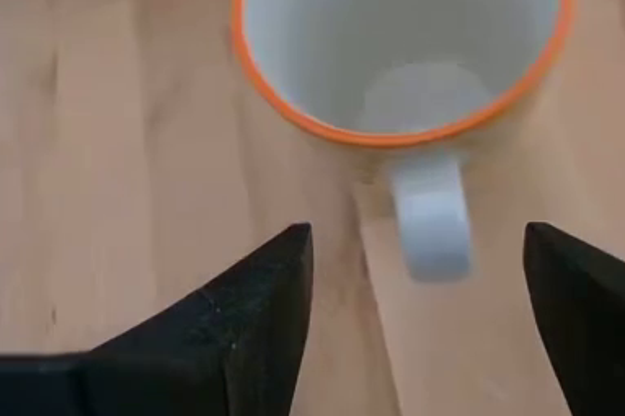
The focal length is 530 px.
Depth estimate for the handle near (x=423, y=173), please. roughly 129 millimetres
